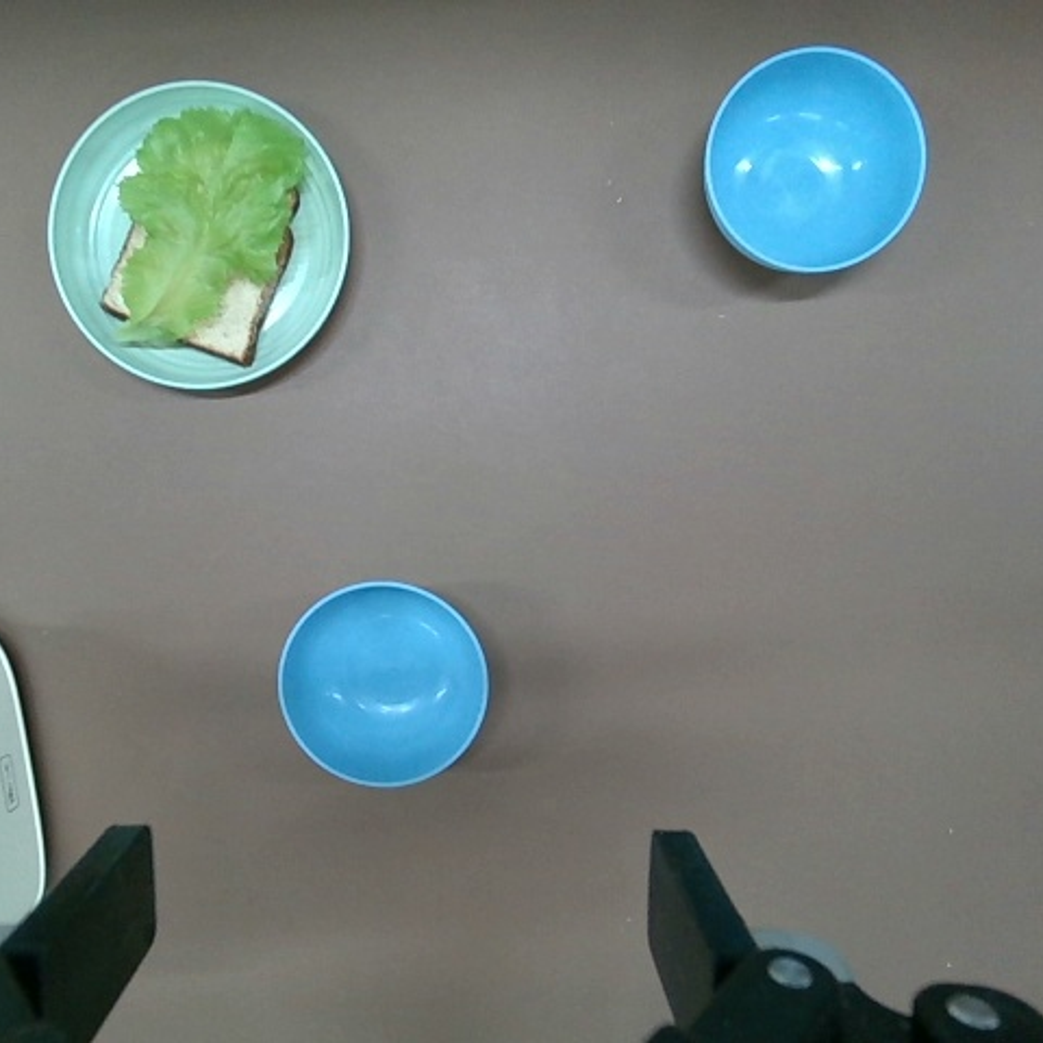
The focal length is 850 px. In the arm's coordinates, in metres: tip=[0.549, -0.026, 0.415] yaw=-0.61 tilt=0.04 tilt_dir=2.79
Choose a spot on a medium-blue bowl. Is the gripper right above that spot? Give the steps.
Medium-blue bowl: pixel (385, 683)
Going straight down, the gripper lands at: (465, 561)
Error right in the image ≈ -0.055 m
Error up in the image ≈ -0.081 m
Image right, in the arm's axes = (cos(yaw), sin(yaw)) = (cos(-0.61), sin(-0.61)) = (0.820, -0.573)
Image up, in the arm's axes = (-sin(yaw), cos(yaw)) = (0.573, 0.820)
Move = error right * image right + error up * image up = -0.055 * (0.820, -0.573) + (-0.081) * (0.573, 0.820) = (-0.092, -0.035) m
Goal = tip + move = (0.549, -0.026) + (-0.092, -0.035) = (0.457, -0.061) m
Length of the move = sqrt((-0.092)^2 + (-0.035)^2) = 0.098 m
Lined up (within 0.02 m)? 0.098 >= 0.02, so no
